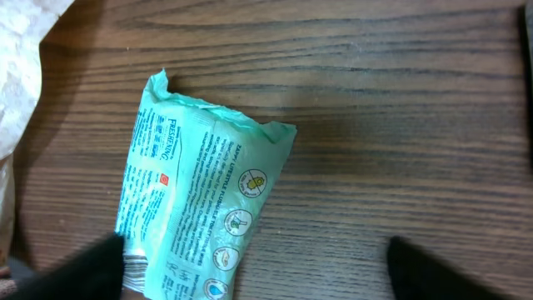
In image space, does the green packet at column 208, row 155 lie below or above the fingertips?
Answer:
above
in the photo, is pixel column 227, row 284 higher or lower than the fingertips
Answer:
lower
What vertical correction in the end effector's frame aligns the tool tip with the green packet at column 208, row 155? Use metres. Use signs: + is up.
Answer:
0.020
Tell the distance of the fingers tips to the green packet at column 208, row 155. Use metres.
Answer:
0.045
